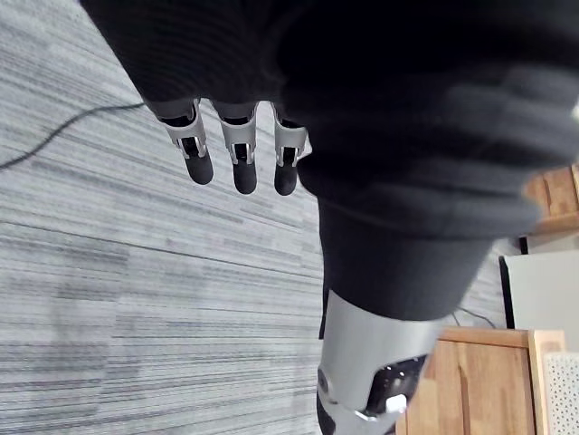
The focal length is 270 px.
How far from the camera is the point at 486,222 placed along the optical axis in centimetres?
5.7

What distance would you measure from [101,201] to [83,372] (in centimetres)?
26.7

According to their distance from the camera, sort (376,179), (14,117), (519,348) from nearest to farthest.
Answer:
(376,179)
(14,117)
(519,348)

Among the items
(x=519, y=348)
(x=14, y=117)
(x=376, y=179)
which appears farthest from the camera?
(x=519, y=348)

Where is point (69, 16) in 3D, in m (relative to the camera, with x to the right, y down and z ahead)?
(-0.406, -0.373, 0.479)

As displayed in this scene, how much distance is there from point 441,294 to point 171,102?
10.2cm

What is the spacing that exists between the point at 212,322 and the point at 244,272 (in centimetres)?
12.1

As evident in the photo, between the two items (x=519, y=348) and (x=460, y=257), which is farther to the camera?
(x=519, y=348)

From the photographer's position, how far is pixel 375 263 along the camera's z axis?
0.061 meters

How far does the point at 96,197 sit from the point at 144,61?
492mm

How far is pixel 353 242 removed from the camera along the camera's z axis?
6.2cm

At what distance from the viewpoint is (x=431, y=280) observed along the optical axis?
62 mm

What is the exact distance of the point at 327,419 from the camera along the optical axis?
0.279 ft

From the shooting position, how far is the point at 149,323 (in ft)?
1.558

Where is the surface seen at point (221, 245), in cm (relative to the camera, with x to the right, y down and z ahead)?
(-16.3, 4.0, 58.5)

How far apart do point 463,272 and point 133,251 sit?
0.527m

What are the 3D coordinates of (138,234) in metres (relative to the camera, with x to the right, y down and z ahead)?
(-0.282, 0.014, 0.488)

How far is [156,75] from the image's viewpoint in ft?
0.248

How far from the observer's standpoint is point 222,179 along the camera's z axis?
0.613 meters

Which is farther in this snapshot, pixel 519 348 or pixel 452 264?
pixel 519 348

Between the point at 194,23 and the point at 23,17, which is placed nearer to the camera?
the point at 194,23

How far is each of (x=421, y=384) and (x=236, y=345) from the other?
1.985 ft

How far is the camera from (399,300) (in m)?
0.063
